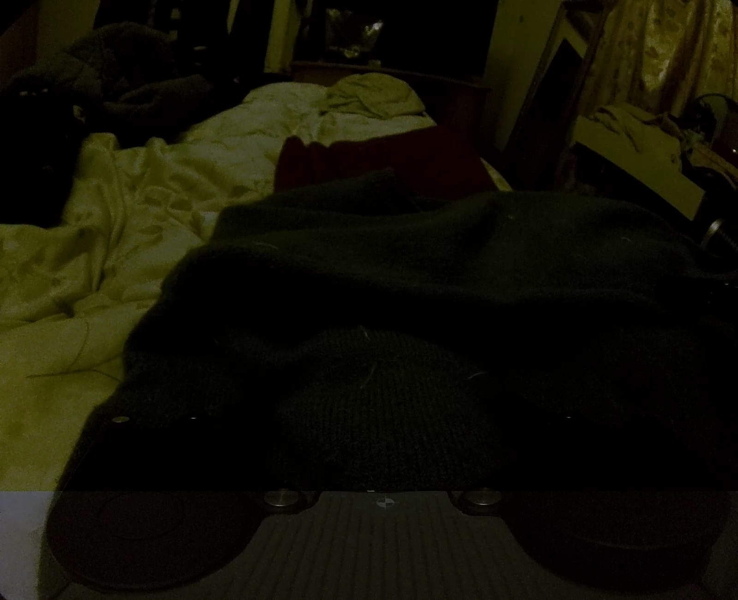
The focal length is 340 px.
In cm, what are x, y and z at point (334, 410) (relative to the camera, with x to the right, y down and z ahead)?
(-1.4, 3.2, 10.7)

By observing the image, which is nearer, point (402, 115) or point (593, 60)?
point (402, 115)

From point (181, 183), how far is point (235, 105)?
0.42 meters

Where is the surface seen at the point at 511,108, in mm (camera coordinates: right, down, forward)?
(823, -1269, 1782)

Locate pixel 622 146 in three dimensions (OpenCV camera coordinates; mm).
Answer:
(705, -480, 732)

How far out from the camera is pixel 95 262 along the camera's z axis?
26.0 centimetres

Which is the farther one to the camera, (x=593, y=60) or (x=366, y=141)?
(x=593, y=60)

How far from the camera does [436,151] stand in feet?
1.39

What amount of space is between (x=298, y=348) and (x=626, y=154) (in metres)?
1.06

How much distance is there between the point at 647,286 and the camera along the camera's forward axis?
0.13 metres

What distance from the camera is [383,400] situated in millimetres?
108

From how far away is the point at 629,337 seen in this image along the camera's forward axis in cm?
12.3

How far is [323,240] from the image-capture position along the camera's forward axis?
0.16 m

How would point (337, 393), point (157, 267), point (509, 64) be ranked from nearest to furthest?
point (337, 393), point (157, 267), point (509, 64)

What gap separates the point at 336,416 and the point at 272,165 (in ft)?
1.31

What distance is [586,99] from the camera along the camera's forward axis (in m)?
1.26

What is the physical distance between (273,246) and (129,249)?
0.26 metres

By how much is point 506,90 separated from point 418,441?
91.21 inches

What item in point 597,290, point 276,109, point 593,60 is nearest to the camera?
point 597,290

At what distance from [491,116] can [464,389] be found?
2306mm

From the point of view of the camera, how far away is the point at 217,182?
1.267 ft

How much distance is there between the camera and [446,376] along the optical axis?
0.12 metres

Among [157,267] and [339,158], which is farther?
[339,158]
